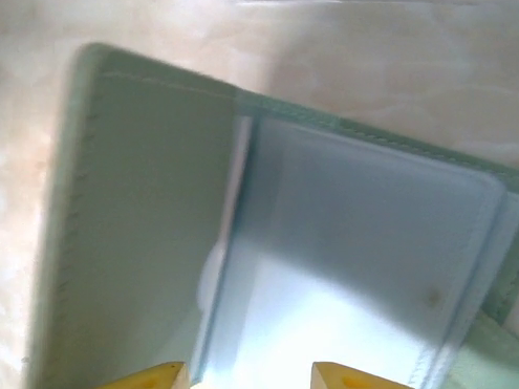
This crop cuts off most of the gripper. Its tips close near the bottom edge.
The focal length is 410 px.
How much lateral travel brings the tool tip in line with the wallet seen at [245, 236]? Measure in cm.

0.1 to the left

Going by the picture from the wrist, should the gripper shift up or shift down to point at the wallet?

up

